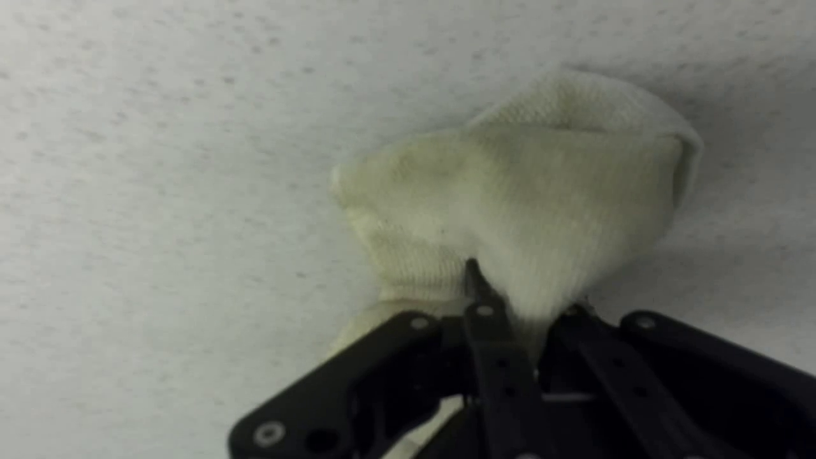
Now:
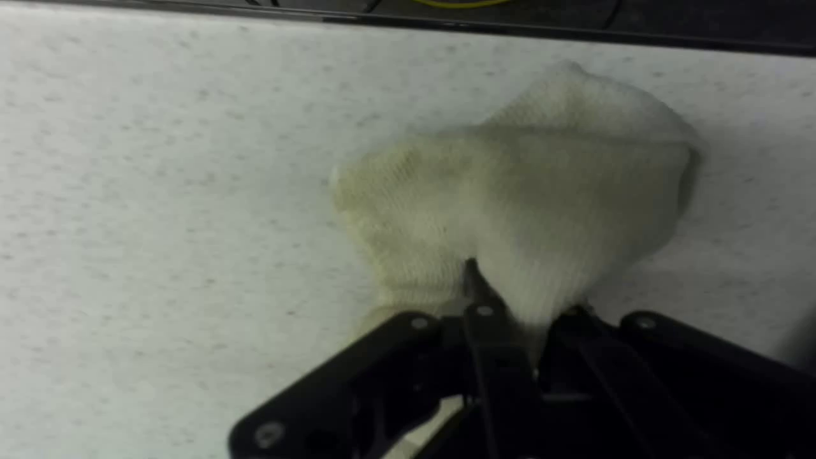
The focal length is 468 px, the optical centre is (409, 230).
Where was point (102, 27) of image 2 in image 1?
out of view
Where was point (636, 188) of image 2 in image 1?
moved
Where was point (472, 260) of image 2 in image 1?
moved
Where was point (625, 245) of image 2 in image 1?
moved
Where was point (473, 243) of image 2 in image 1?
moved
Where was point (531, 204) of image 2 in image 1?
moved
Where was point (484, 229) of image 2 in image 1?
moved
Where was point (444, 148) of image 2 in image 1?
moved
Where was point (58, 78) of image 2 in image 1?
out of view
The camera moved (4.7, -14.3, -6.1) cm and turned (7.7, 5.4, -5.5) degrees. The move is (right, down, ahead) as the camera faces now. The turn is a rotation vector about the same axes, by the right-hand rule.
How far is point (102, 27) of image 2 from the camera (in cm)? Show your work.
Match in image 1: out of view, so can't triangulate
Depth by eye ~ 15.4 cm
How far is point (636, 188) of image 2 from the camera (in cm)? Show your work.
Match in image 1: it moved, so can't triangulate
Depth by eye ~ 14.1 cm
